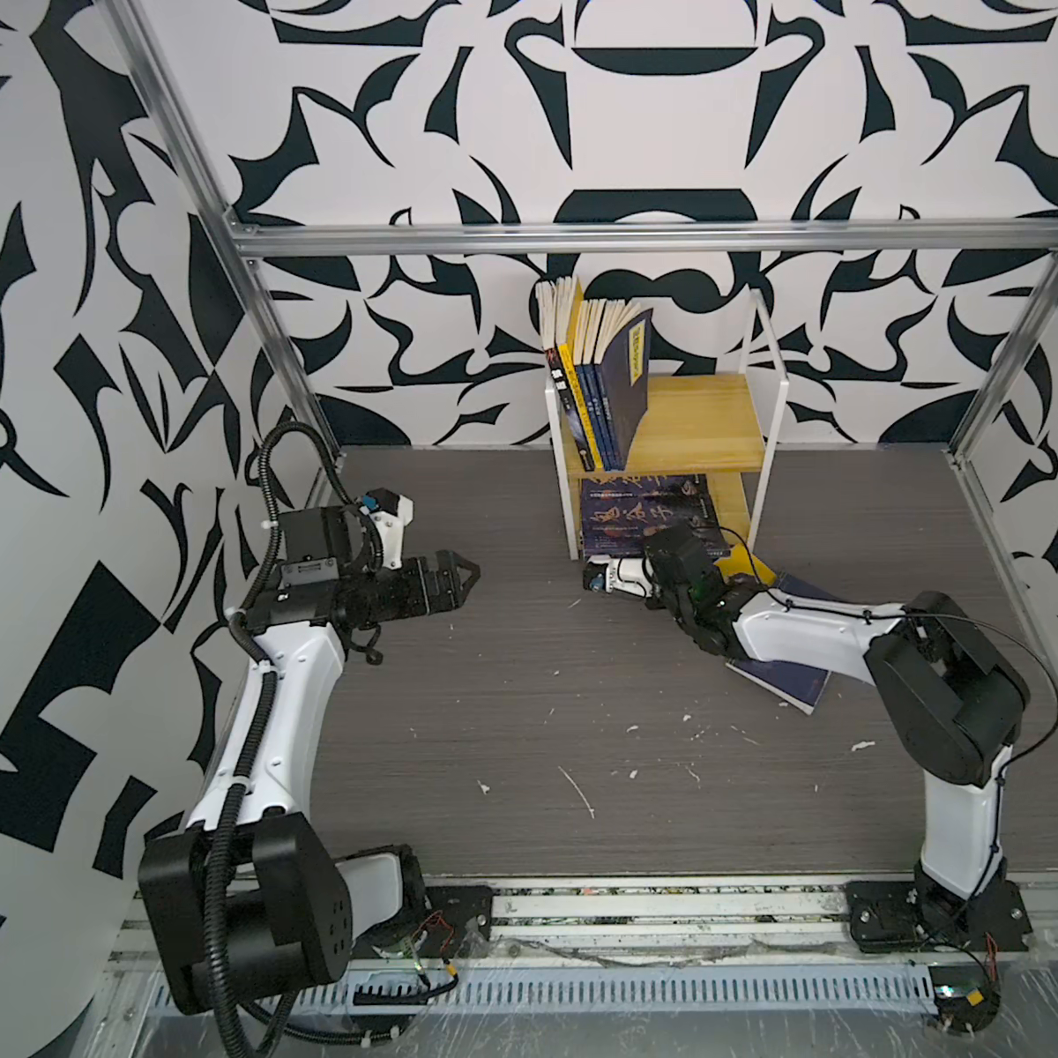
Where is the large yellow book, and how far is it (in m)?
(567, 350), 0.778 m
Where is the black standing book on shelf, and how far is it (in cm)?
(551, 325), 79.2 cm
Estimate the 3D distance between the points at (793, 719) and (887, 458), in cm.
59.4
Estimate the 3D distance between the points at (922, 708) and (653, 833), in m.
0.45
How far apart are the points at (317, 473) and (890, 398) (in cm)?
108.2
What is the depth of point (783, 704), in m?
0.92
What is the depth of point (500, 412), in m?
1.23
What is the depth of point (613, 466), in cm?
92.1
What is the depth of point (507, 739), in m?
0.90
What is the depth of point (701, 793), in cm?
85.2
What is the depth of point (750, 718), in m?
0.92
